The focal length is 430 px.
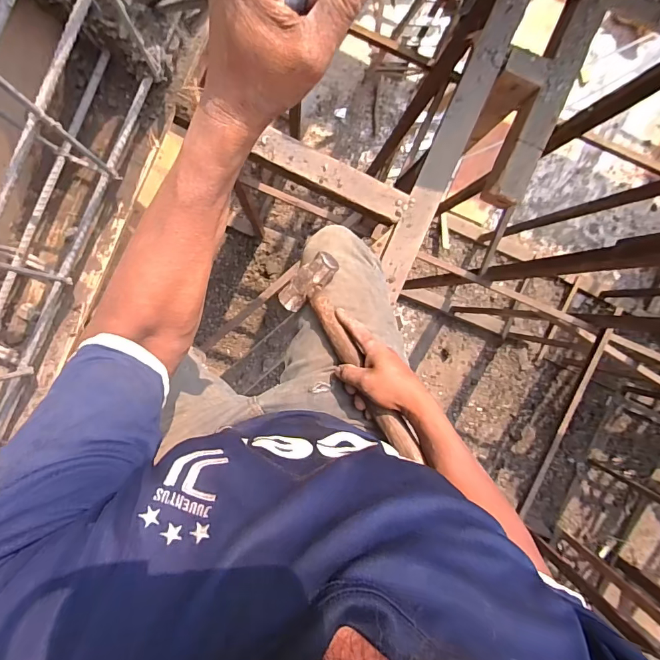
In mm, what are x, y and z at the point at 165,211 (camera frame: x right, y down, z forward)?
(-120, -85, 297)

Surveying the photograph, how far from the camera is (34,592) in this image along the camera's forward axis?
174 mm

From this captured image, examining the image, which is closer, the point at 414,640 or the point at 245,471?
the point at 414,640

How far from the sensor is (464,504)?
0.974ft

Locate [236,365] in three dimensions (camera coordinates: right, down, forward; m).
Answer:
(-0.398, 0.147, 1.757)

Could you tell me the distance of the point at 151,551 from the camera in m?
0.202

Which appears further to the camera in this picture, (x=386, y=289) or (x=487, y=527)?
(x=386, y=289)

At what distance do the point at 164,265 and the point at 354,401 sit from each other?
0.336 m

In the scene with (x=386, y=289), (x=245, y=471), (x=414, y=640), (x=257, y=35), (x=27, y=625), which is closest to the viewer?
(x=27, y=625)

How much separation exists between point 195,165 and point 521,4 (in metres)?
0.691

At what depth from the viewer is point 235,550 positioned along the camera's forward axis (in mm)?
210

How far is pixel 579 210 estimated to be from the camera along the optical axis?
242.8cm

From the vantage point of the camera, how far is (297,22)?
0.235 metres

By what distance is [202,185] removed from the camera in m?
0.287

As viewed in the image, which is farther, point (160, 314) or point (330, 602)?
point (160, 314)

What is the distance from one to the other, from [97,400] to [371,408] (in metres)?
0.357

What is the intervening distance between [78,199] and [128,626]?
2.107ft

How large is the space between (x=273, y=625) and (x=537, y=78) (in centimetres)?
81.5

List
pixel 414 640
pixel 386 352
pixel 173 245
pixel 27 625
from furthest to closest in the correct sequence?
pixel 386 352 → pixel 173 245 → pixel 414 640 → pixel 27 625

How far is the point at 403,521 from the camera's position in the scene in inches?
10.31

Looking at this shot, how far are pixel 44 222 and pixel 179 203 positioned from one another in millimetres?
480

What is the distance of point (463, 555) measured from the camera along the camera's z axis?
0.822 feet

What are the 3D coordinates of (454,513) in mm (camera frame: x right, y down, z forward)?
(78, 117, 282)
